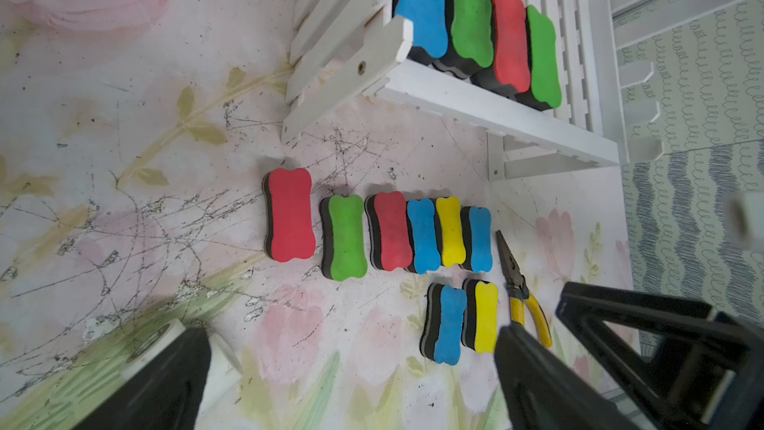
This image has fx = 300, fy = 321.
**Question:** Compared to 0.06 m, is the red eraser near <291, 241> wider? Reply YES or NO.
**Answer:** NO

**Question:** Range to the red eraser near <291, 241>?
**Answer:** It's 24.8 cm away.

